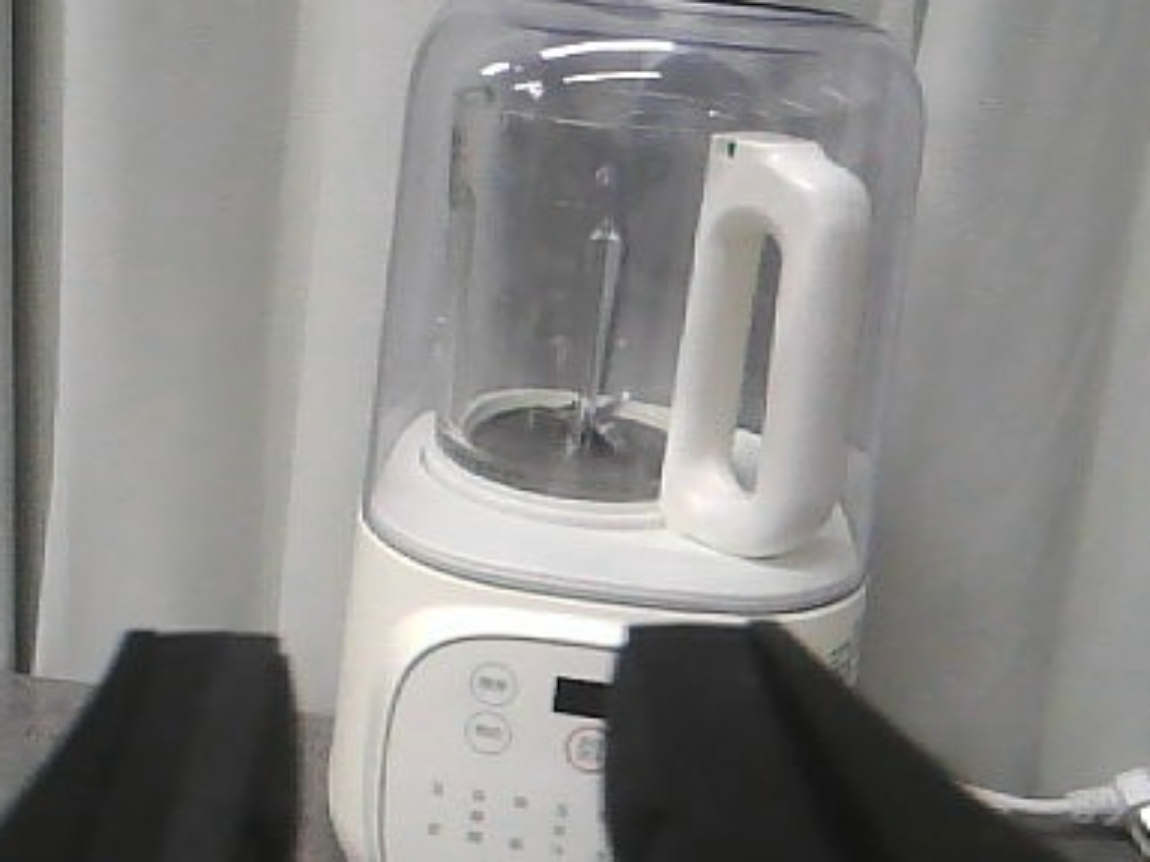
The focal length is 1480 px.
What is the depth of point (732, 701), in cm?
9.8
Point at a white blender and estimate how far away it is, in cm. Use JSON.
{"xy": [723, 396], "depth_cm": 56.0}
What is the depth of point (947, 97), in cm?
64.7
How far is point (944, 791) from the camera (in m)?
0.089
